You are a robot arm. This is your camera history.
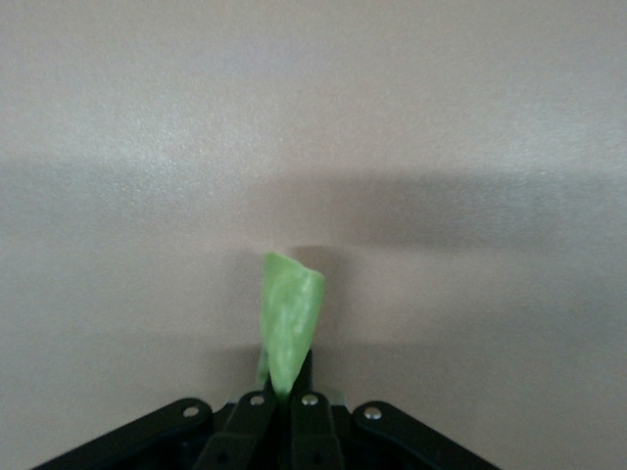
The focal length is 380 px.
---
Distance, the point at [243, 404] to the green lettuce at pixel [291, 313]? approx. 3.1 cm
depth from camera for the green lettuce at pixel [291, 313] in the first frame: approx. 12.6 cm
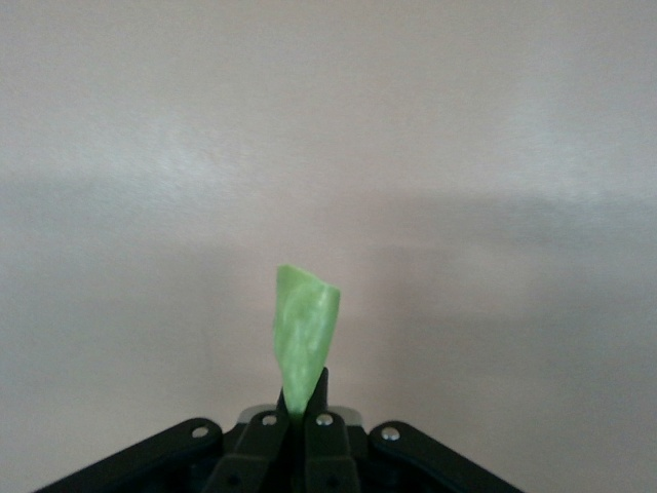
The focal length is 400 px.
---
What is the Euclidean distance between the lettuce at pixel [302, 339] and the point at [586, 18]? approx. 23.4 cm
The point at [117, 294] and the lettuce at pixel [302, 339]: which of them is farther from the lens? the point at [117, 294]
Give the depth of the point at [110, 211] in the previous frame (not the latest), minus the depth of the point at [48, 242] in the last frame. -9.7 cm
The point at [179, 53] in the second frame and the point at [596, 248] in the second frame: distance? approx. 26.9 cm
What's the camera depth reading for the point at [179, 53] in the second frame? approx. 22.8 cm
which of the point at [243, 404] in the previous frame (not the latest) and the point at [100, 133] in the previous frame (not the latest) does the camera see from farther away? the point at [100, 133] in the previous frame (not the latest)
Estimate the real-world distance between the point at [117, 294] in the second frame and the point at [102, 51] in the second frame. approx. 14.6 cm
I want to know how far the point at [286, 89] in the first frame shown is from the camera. approx. 14.2 cm
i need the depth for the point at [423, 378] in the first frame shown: approx. 15.5 cm
